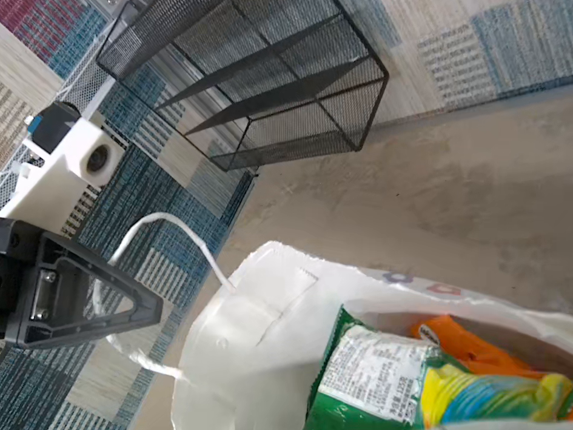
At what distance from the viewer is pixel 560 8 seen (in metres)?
0.518

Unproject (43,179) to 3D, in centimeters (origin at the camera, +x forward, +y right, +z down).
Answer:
(24.0, -15.3, -2.1)

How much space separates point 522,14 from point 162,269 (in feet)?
2.215

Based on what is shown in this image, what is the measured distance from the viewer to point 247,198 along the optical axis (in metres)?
0.883

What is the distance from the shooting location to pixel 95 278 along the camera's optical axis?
0.239 meters

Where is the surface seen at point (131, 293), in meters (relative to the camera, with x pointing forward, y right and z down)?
(0.231, -0.094, 0.044)

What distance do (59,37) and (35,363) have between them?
54.8 cm

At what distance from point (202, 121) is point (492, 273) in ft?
1.875

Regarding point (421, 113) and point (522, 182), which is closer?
point (522, 182)

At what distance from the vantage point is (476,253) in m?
0.483

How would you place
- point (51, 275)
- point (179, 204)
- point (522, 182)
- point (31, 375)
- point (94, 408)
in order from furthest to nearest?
point (179, 204)
point (94, 408)
point (31, 375)
point (522, 182)
point (51, 275)

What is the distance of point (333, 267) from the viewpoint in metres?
0.273

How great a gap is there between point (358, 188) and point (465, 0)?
0.249 metres

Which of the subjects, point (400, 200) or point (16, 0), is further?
point (16, 0)

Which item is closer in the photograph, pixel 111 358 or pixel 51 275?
pixel 51 275

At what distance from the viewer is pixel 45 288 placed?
22.3 cm

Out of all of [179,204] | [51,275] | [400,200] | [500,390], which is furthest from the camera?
[179,204]

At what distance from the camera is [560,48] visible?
1.802 ft

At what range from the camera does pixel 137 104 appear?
0.798 metres

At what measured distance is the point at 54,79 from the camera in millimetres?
704

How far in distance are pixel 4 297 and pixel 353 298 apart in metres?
0.215

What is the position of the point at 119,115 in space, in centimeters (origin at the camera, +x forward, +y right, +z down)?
(77.5, -32.7, -17.8)

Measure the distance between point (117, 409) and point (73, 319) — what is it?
0.640 meters
